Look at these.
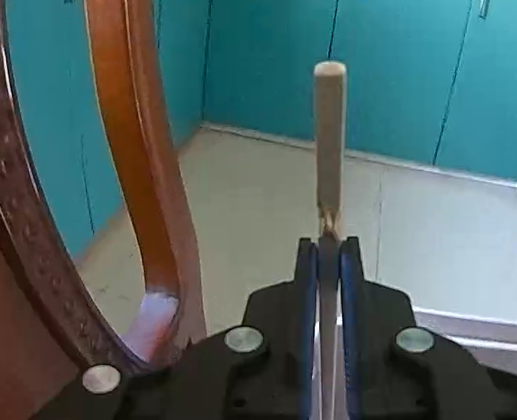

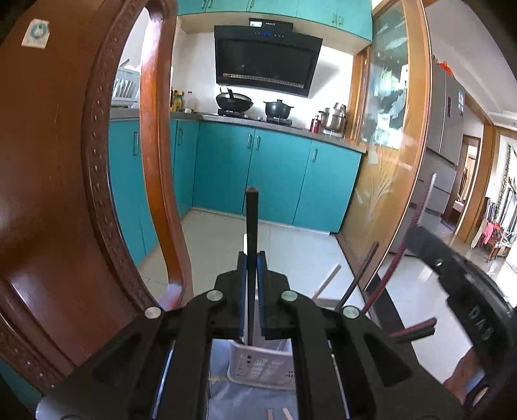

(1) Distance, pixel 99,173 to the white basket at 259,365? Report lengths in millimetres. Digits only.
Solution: 248
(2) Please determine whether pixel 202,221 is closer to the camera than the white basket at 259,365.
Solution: No
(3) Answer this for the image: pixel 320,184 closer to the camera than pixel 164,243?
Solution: No
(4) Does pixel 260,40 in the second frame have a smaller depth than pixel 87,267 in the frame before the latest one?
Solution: No
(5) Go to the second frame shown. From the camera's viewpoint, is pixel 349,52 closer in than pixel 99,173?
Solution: No
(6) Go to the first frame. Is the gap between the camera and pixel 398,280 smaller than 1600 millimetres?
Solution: Yes
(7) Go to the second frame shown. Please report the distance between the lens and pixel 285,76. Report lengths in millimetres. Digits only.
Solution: 1478
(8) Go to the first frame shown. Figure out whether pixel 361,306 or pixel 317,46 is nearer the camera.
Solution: pixel 361,306
